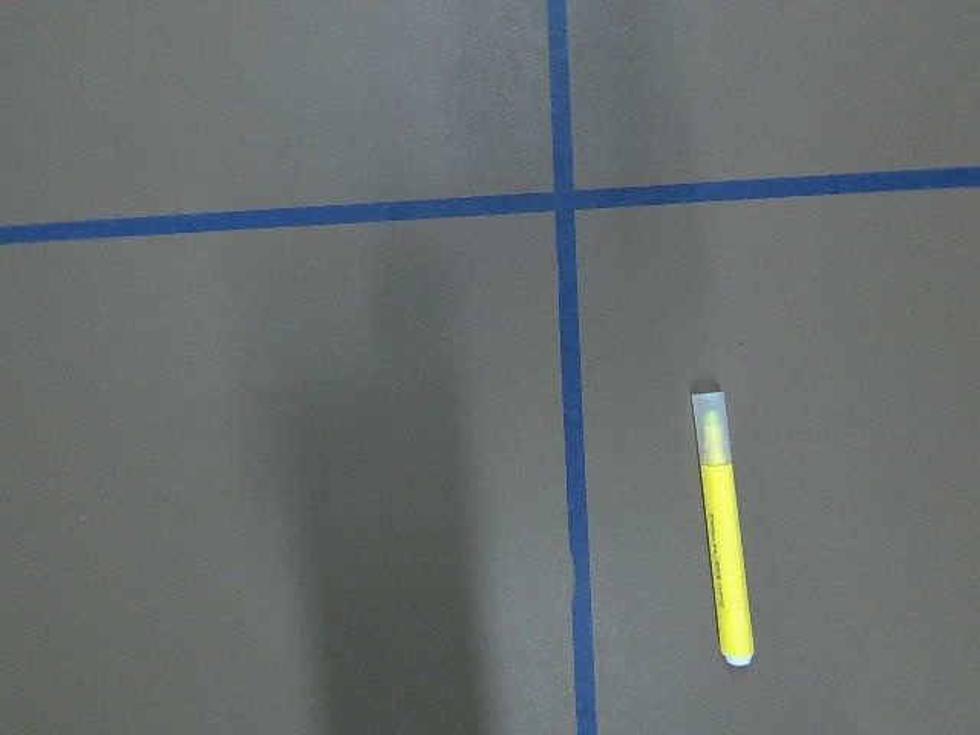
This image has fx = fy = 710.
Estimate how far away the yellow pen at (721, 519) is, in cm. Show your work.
Physical span ≈ 13.7 cm
Edges: (707, 392), (739, 666)
Span in the image = √((739 − 707)² + (666 − 392)²) = 276 px
Depth = focal length × physical span ÷ span in the image = 710 × 13.7 ÷ 276 = 35.2 cm
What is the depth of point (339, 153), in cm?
37.8
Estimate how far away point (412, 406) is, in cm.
37.4
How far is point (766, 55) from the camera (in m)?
0.364
